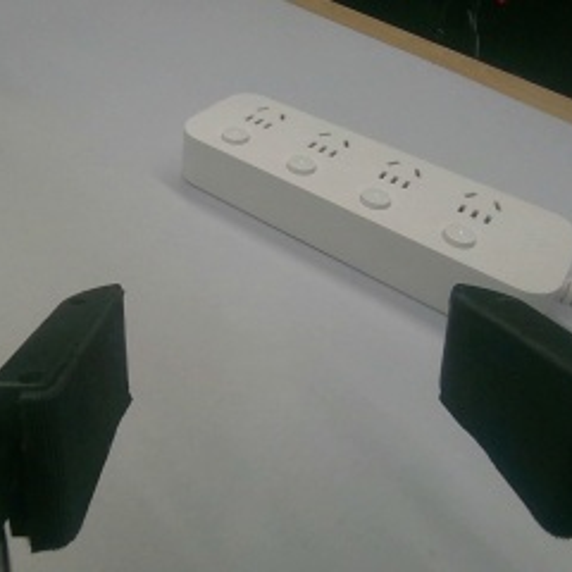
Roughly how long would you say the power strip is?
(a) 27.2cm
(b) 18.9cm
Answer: (b) 18.9cm
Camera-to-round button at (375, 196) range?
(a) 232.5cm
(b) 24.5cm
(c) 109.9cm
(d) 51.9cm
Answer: (b) 24.5cm
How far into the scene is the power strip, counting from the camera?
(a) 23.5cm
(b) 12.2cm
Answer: (a) 23.5cm
